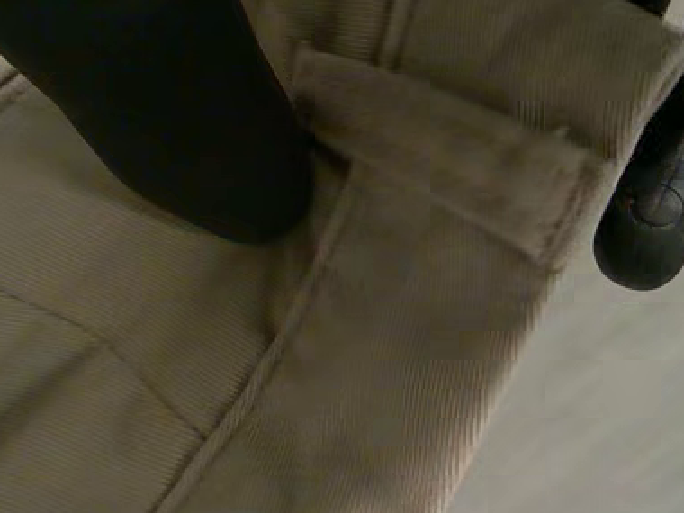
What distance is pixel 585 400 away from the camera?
50.8cm

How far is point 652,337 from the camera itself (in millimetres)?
490

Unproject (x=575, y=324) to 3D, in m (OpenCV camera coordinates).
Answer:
(0.175, 0.051, 0.516)

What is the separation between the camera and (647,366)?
490 mm

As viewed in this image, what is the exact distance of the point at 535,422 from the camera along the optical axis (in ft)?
1.715

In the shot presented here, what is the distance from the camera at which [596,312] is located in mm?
509

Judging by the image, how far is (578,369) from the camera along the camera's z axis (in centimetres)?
51.2

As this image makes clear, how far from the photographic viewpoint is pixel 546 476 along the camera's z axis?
51.6 centimetres

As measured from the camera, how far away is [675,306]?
48.5cm

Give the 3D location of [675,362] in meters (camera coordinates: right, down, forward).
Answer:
(0.238, 0.076, 0.482)

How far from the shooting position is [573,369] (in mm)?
513

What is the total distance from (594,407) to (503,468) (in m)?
0.085

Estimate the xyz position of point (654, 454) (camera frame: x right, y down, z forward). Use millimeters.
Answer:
(223, 142, 483)
